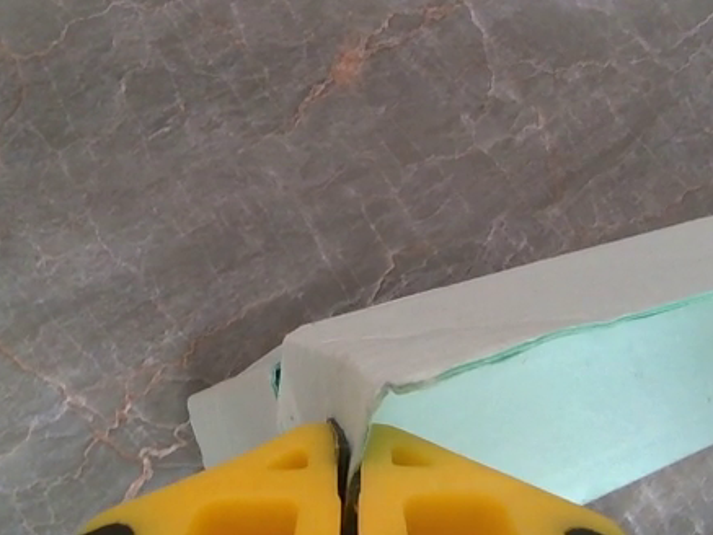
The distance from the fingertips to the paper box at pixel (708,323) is 10.5 centimetres.
